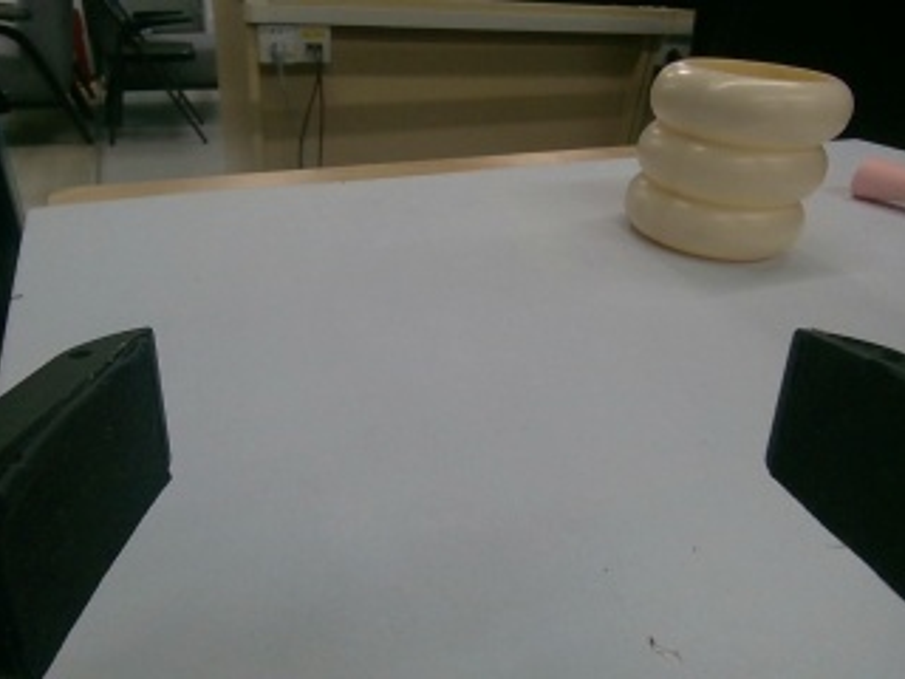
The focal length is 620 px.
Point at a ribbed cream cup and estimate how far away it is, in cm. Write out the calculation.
Pixel: (739, 157)
Edge pixels: (640, 135), (824, 179)
Size in pixels = √((824 − 640)² + (179 − 135)²) = 189 px
Physical size ≈ 10.2 cm
Distance from the camera = focal length × physical size ÷ size in pixels = 620 × 10.2 ÷ 189 = 33.5 cm
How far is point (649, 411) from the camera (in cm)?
23.4
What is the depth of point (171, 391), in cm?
22.7
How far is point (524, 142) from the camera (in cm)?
175.4
